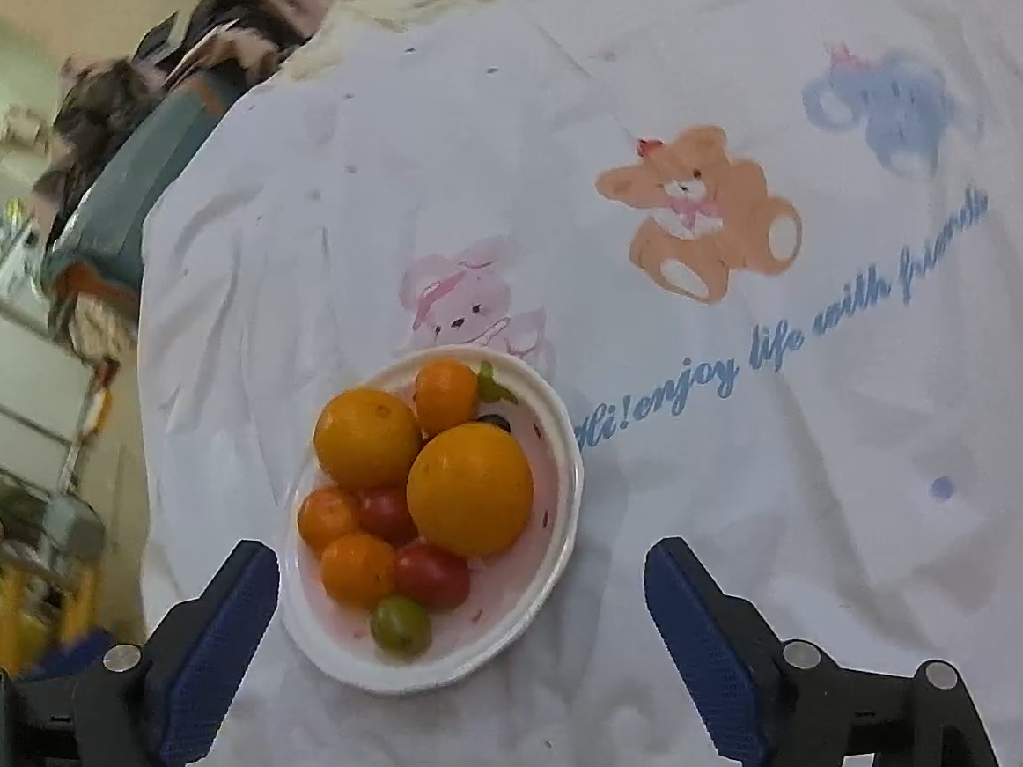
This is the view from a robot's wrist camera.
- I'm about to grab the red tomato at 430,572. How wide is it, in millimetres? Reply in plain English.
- Best guess: 39 millimetres.
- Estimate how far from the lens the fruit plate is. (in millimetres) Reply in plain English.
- The depth is 247 millimetres.
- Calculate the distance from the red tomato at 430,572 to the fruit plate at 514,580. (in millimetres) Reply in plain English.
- Best guess: 40 millimetres.
